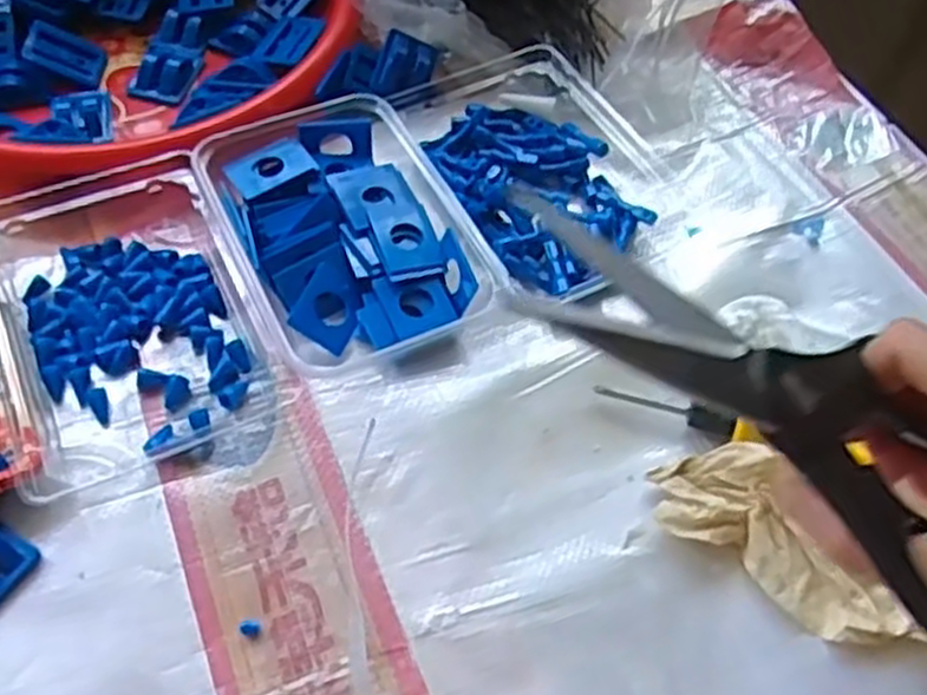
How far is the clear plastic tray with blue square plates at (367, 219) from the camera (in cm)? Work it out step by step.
Edge pixels: (296, 111), (408, 356)
Actual size: about 14.0 cm
Size in pixels = sqrt((408 - 296)^2 + (356 - 111)^2) = 269 px
Focal length: about 930 px
Depth = focal length * actual size / size in pixels = 930 * 14.0 / 269 = 48.4 cm
